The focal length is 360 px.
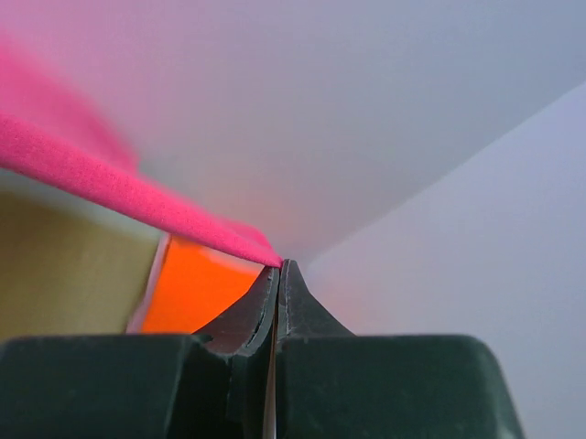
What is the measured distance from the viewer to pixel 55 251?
0.47 m

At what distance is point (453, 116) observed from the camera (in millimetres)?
384

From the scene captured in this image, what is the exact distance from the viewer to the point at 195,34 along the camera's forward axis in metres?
0.32

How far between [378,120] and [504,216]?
163mm

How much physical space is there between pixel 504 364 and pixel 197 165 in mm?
396

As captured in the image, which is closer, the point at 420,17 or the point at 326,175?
the point at 420,17

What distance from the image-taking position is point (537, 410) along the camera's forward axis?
0.936 feet

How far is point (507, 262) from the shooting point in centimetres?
34.3

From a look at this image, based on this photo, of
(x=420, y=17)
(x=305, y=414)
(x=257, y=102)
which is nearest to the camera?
(x=305, y=414)

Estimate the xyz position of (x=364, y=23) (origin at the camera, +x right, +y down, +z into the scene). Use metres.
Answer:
(0.061, -0.174, 0.313)

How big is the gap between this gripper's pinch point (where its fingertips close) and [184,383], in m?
0.12

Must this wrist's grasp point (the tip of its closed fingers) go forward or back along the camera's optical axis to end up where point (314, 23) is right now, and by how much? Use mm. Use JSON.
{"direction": "forward", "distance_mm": 166}

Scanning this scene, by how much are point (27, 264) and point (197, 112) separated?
286 mm

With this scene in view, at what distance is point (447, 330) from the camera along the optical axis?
36.8 centimetres

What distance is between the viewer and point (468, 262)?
14.77 inches

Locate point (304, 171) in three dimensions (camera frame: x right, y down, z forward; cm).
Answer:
(1.2, -6.6, 47.2)

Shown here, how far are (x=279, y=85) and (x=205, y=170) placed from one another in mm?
162

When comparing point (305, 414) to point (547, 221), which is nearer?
point (305, 414)

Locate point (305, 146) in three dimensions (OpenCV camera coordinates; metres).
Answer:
(0.013, -0.091, 0.436)

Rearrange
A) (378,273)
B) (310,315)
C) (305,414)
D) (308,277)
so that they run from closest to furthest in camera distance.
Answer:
(305,414) → (310,315) → (378,273) → (308,277)

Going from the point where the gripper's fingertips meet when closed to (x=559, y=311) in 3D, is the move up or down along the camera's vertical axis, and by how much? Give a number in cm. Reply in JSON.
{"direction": "down", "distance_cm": 5.4}

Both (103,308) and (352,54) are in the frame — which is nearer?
(352,54)

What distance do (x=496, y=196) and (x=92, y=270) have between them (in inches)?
19.92

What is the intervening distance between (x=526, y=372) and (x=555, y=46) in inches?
11.37

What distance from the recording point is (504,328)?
1.067 ft

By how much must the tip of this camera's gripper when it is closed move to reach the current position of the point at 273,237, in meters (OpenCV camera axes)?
(-0.031, 0.006, 0.465)

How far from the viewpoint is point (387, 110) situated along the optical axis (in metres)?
0.39
